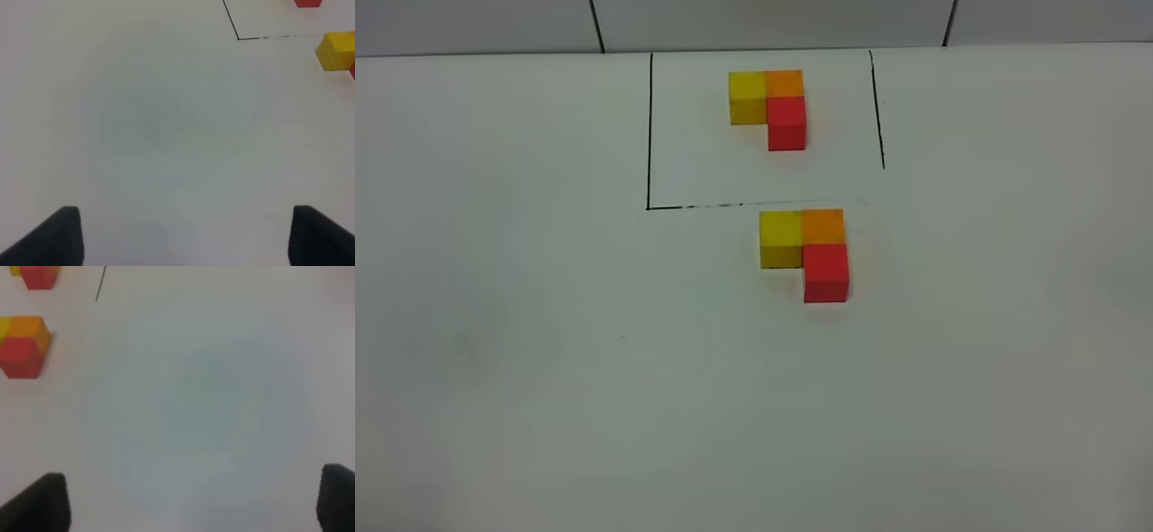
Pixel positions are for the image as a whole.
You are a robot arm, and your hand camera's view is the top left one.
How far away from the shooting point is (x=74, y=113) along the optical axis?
418 millimetres

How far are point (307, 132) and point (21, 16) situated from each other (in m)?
0.445

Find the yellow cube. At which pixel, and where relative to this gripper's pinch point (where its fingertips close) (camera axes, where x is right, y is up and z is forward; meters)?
(335, 49), offset (0.209, 0.147, 0.342)

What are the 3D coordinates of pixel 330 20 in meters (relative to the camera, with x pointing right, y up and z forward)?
(0.250, 0.191, 0.565)

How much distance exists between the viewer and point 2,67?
1.484 feet

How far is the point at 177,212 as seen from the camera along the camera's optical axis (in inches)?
13.90

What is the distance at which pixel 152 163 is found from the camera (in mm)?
385

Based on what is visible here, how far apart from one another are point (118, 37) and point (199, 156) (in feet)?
0.760

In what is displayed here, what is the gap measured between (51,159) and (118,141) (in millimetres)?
77

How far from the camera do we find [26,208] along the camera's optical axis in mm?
343

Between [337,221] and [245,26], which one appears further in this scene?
[245,26]

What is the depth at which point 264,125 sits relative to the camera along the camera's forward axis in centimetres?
42.9

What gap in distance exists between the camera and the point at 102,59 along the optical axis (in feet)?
1.562

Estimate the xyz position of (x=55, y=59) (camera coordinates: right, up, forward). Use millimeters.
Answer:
(-173, 104, 468)

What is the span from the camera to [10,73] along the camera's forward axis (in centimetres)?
44.8

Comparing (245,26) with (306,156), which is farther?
(245,26)

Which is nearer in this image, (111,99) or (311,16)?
(111,99)

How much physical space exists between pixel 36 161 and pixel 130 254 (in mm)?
149
